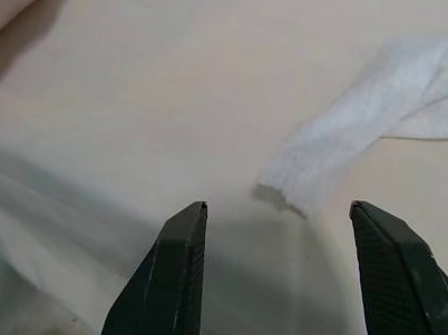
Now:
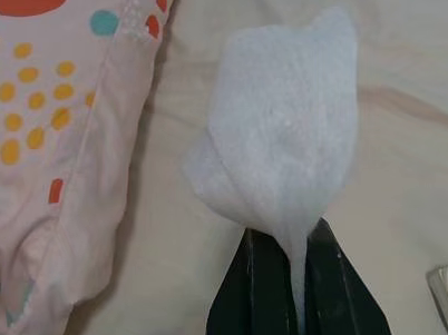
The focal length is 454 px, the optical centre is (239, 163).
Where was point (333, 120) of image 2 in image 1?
moved
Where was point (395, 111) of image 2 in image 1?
out of view
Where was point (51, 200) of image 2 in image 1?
out of view
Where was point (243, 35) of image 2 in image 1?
moved
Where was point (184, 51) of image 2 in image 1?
out of view
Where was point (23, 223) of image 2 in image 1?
out of view
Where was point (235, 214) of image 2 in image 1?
moved
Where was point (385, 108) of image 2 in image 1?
out of view
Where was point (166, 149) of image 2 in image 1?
out of view
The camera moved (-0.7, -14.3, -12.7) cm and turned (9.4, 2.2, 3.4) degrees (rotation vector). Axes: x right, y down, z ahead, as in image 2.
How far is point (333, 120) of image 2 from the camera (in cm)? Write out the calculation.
Same point in image 1: it moved, so can't triangulate
Depth by eye ≈ 8.7 cm
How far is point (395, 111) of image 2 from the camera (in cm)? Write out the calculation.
Same point in image 1: out of view, so can't triangulate
Depth by eye ≈ 43.2 cm
